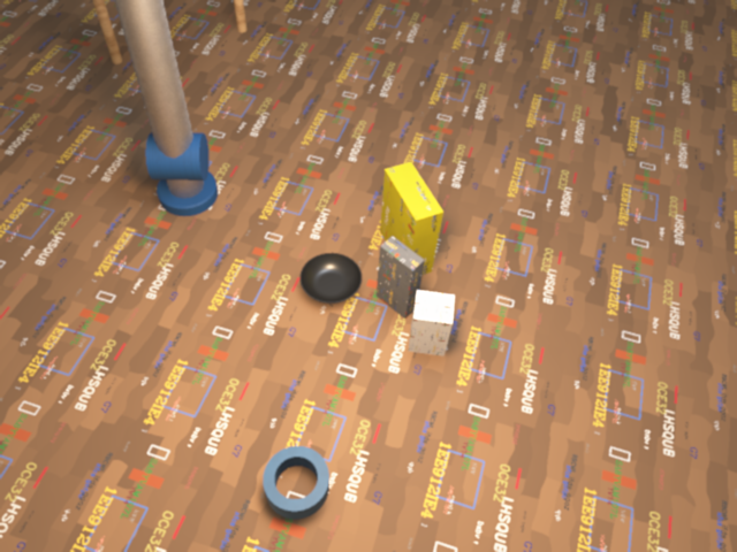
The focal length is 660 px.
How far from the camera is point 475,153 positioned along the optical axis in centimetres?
172.8

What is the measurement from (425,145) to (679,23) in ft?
3.425

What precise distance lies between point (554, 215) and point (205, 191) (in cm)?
84.3

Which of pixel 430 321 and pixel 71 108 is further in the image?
pixel 71 108

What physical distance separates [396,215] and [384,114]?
0.504 metres

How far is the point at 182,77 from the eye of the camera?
186.7 cm

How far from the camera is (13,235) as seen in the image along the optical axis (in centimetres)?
151.1

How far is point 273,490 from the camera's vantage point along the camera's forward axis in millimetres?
1141

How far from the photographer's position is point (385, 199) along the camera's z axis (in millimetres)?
1451

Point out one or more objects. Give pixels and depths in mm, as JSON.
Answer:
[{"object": "bowl", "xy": [331, 277], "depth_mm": 1468}, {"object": "box", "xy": [410, 213], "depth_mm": 1330}]

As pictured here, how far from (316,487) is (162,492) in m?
0.279

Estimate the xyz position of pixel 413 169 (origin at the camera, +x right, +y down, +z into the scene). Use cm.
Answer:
(9.6, -22.5, 139.5)

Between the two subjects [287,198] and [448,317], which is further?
[287,198]

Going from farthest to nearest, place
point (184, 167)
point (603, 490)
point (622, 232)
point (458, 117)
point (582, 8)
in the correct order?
point (582, 8) > point (458, 117) > point (622, 232) > point (184, 167) > point (603, 490)

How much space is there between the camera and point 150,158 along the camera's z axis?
56.92 inches

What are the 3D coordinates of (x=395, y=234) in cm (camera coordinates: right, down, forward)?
(6.0, -9.3, 145.6)

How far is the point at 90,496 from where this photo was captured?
46.08 inches

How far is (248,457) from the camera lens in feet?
4.013
